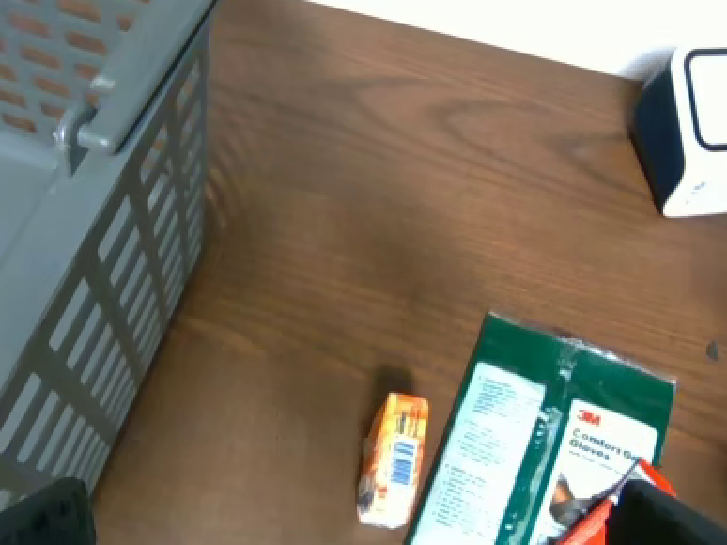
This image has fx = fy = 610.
> Camera-to-point column 288, row 382 range?
Approximately 0.422 m.
> If I'm looking through this camera, how far away is point column 487, row 341?
Approximately 0.452 m.
> From where this photo was taken, how far away is point column 410, row 480?
Approximately 0.354 m.
> What is the distance between the camera and point column 132, row 38?
Approximately 0.210 m.
> Compute the depth of point column 15, row 79 in camera coordinates.
Approximately 0.406 m.
> How far off is point column 104, row 247 from whoever took this picture?
Approximately 0.234 m.
> What's the camera's distance to point column 677, row 130?
Approximately 0.491 m.
